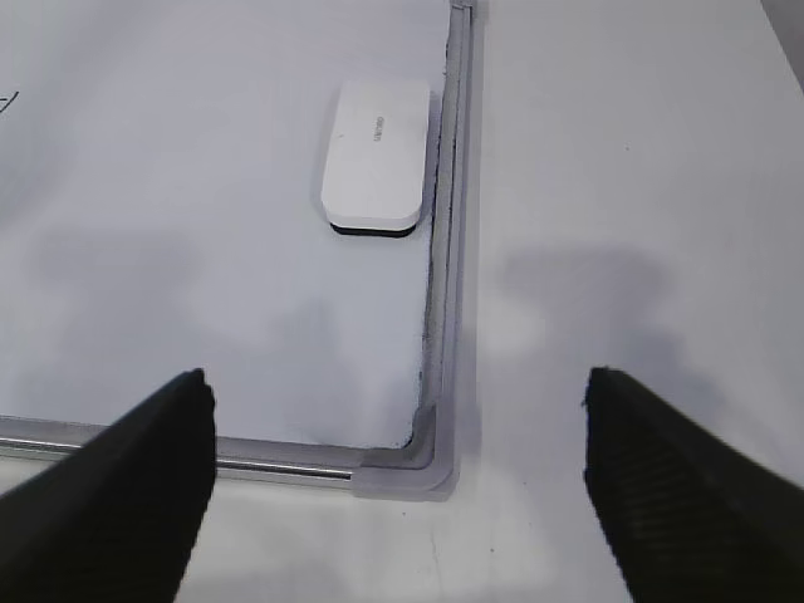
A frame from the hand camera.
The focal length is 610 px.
In the photo, does the white rounded-rectangular eraser appear to the left of the hand?
Answer: Yes.
Would the white rounded-rectangular eraser remain out ahead of the end effector after it moves 11 cm forward?
Answer: Yes.
